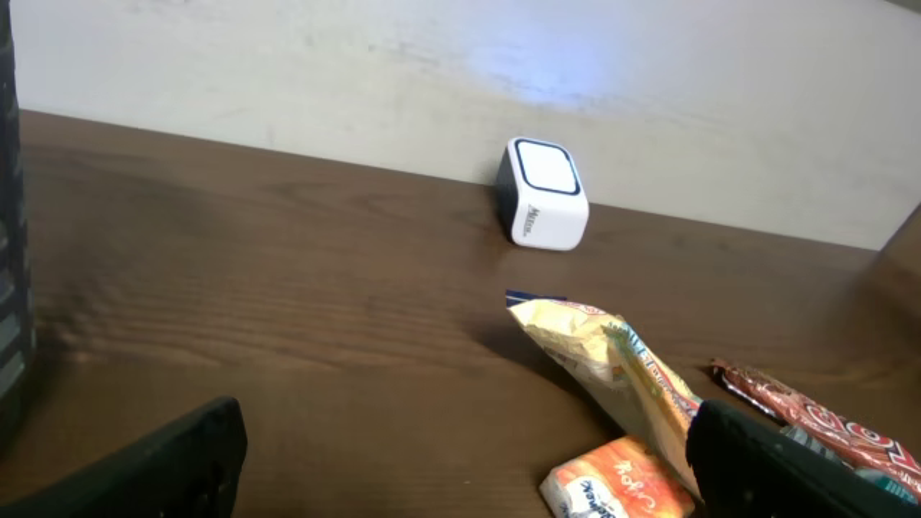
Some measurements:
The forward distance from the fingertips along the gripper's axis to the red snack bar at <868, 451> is 7.4 in.
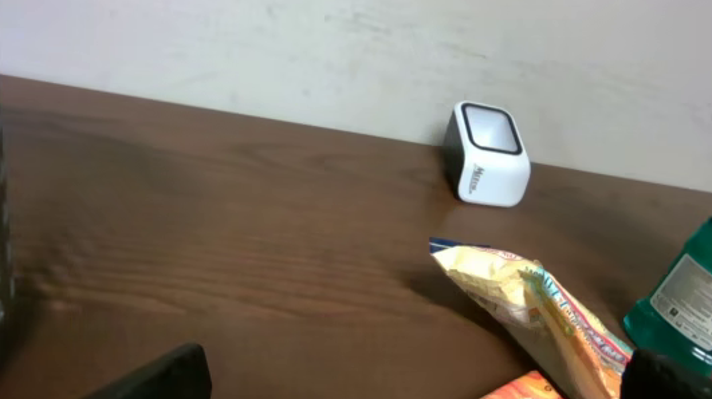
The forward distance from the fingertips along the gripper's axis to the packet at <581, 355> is 5.3 in.
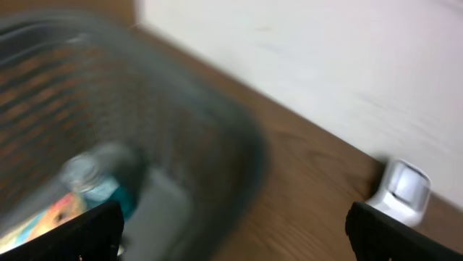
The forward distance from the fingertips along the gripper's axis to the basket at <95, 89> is 10.1 in.
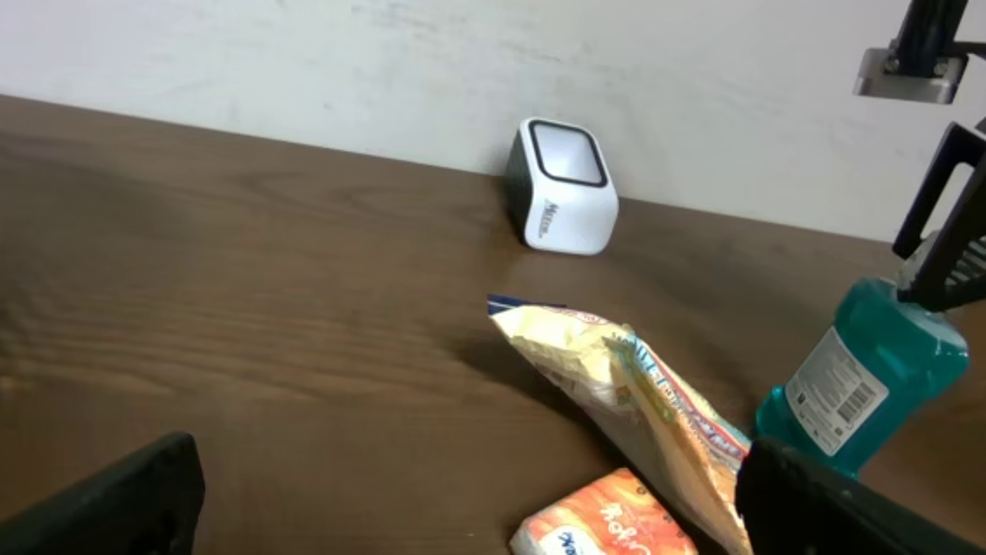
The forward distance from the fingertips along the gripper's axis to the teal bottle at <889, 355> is 6.7 in.
